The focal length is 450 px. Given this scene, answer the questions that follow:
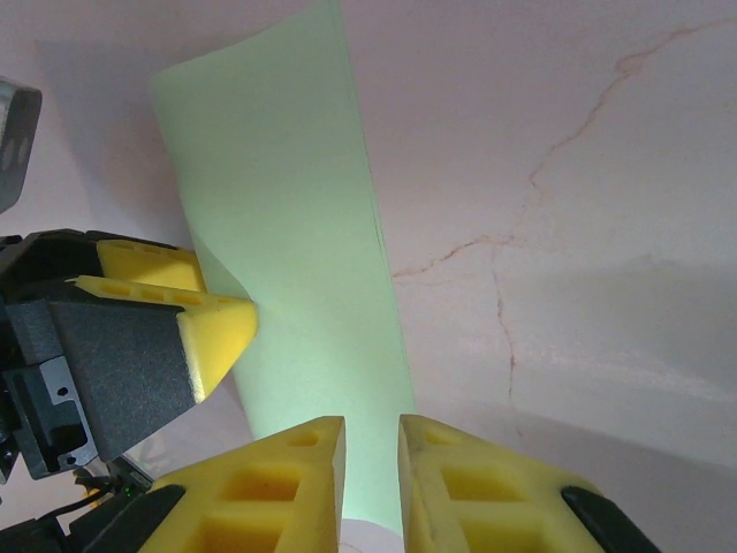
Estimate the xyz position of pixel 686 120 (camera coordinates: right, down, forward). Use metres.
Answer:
(0.060, -0.029, 0.084)

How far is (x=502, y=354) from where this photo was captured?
0.416 ft

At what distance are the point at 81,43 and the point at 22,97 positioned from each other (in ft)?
0.39

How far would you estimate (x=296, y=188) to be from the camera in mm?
163

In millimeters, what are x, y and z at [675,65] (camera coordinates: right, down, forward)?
(57, -39, 83)

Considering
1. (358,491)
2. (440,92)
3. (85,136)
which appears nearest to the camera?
(440,92)

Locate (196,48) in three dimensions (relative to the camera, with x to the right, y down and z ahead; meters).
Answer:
(-0.067, -0.090, 0.177)

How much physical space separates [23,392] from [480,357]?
0.14 m

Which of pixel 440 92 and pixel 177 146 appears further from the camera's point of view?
pixel 177 146

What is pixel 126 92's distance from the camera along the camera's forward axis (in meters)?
0.23

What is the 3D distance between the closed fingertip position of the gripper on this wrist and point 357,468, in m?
0.11

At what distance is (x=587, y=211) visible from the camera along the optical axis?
0.330ft

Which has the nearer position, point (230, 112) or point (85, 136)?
point (230, 112)

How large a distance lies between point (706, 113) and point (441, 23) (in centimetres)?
6.1

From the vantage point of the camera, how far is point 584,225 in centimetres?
10.2

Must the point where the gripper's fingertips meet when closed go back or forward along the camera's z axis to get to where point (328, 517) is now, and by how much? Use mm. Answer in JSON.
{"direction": "back", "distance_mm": 28}

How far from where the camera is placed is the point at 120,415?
0.491ft

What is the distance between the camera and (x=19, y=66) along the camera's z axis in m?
0.32

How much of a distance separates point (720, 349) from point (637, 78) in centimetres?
5.7

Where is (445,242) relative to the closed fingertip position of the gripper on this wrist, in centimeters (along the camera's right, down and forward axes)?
(2.1, -4.3, 3.4)

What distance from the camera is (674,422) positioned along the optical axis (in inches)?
4.01

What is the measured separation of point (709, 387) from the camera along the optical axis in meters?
0.10

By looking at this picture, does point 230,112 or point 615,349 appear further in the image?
point 230,112

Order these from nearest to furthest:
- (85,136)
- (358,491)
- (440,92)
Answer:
(440,92) → (358,491) → (85,136)

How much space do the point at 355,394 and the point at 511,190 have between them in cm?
10.3

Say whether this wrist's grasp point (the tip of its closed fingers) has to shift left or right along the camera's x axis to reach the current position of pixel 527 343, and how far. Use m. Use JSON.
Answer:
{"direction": "right", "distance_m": 0.042}

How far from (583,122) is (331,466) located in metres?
0.09
